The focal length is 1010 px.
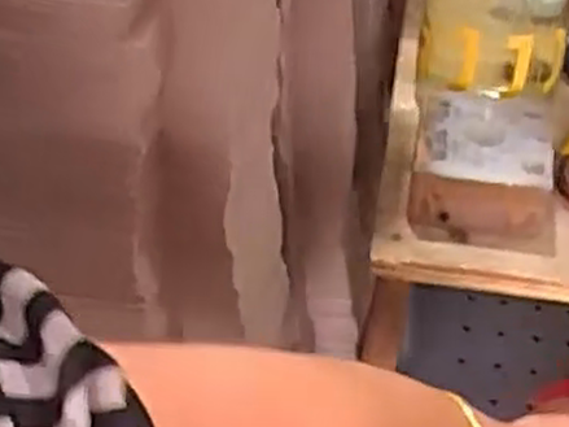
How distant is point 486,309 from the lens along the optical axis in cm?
72.6

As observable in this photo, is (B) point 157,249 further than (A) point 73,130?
Yes

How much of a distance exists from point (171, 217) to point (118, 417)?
0.195m

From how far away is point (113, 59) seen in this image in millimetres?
339

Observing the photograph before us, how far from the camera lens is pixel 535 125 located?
53.7 cm

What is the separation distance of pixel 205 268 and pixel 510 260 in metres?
0.165

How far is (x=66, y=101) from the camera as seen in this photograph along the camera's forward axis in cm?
35.8

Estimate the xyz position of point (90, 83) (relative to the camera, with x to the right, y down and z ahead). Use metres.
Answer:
(-0.066, -0.044, 0.350)

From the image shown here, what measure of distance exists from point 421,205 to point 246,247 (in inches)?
4.44

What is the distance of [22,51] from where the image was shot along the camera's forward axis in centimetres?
34.6

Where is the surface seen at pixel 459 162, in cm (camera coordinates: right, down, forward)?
(9.0, -2.6, 51.4)

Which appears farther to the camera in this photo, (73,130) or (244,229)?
(244,229)

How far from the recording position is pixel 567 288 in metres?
0.505

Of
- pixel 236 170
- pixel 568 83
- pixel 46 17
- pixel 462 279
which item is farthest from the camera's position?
pixel 568 83

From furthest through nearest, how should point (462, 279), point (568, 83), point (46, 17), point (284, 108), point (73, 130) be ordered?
1. point (568, 83)
2. point (284, 108)
3. point (462, 279)
4. point (73, 130)
5. point (46, 17)

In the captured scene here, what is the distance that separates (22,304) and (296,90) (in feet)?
1.150

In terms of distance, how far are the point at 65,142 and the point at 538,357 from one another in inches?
17.46

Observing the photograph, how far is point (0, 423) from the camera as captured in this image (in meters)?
0.212

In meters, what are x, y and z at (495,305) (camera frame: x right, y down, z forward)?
(0.155, 0.067, 0.729)

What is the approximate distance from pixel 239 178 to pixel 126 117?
0.259 feet

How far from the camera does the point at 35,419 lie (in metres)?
0.229

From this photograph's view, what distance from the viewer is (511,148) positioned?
1.729 feet

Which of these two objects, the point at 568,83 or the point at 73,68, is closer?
the point at 73,68
